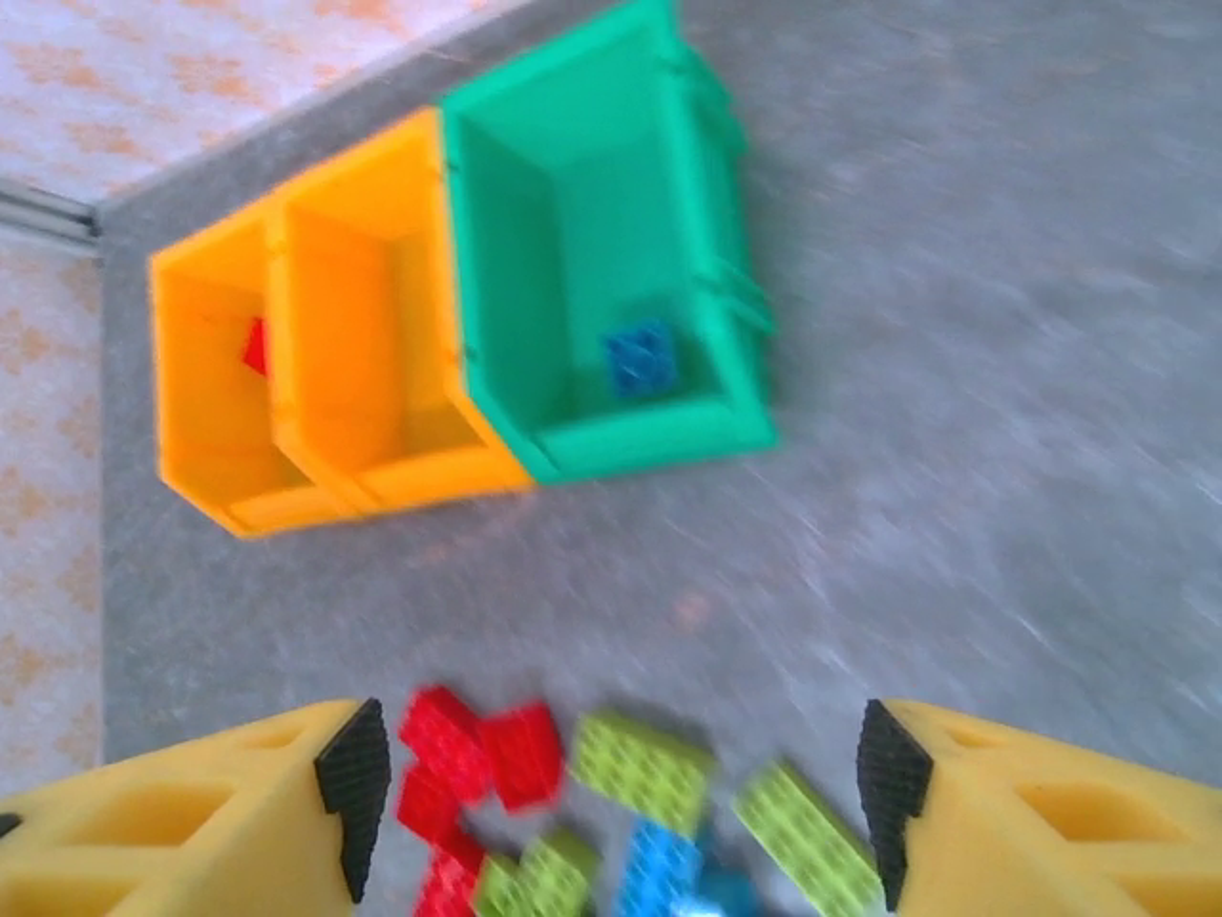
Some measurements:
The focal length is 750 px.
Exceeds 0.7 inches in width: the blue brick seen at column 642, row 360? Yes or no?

Yes

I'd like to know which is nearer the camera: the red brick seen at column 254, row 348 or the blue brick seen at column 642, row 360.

The blue brick

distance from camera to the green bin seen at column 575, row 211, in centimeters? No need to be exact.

39 centimeters

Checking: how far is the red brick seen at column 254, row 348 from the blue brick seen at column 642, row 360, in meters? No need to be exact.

0.28 meters

